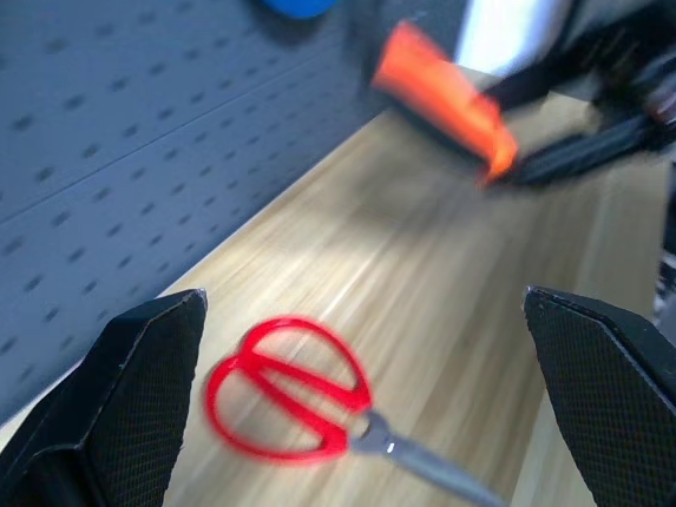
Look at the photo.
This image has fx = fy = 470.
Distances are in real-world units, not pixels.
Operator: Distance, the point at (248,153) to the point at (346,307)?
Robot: 14.9 centimeters.
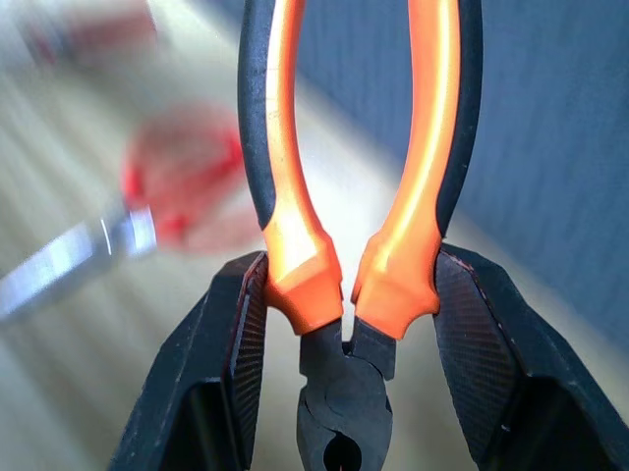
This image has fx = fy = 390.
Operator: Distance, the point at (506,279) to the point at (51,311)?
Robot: 20.9 centimeters.
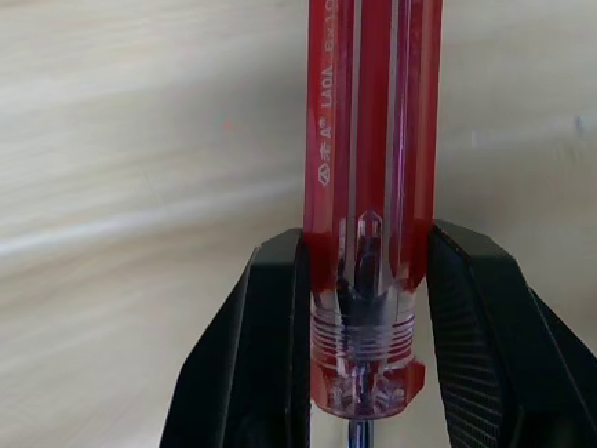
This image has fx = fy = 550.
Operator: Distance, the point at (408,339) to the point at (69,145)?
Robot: 10.2 centimeters.
